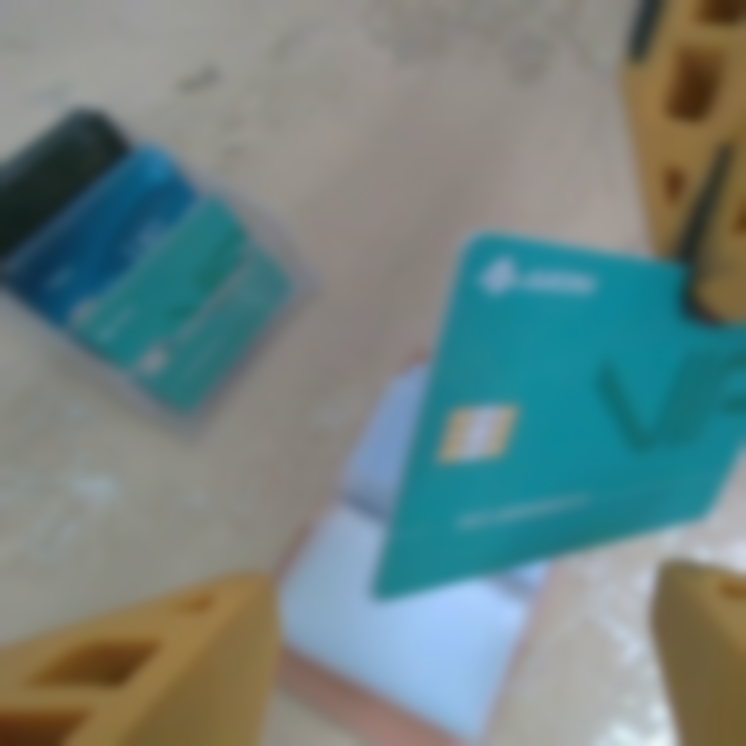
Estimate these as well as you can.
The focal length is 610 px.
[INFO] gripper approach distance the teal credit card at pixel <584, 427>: 0.4in
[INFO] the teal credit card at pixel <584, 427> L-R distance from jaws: Right by 0.8in
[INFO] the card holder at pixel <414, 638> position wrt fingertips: Left by 0.7in, then down by 5.0in, then forward by 3.8in
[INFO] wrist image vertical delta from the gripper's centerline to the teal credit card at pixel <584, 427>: Up by 0.9in
